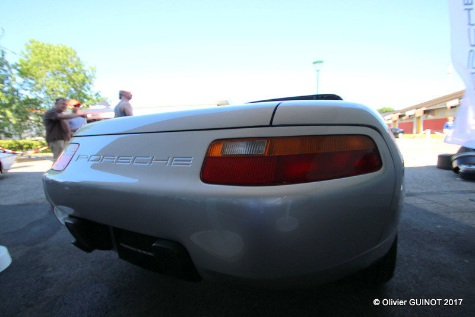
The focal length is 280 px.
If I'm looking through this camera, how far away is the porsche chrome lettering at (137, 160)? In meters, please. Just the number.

1.30

